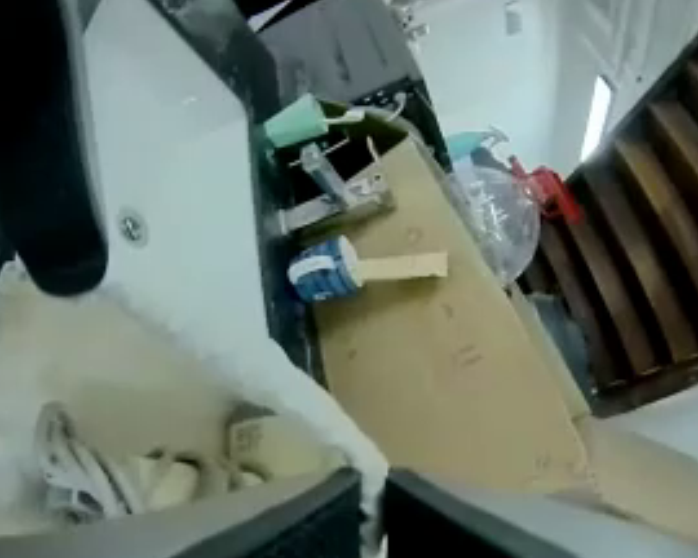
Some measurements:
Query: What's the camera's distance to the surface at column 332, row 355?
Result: Approximately 54.3cm.
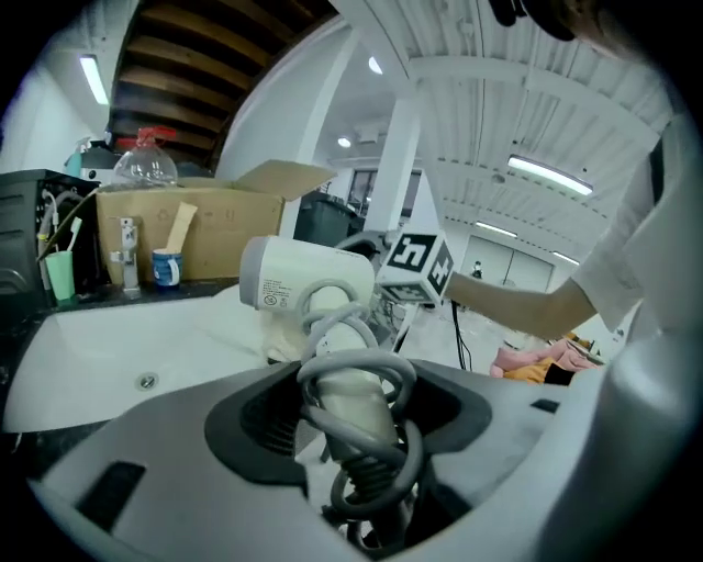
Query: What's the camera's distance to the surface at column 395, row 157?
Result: Approximately 126.5cm.
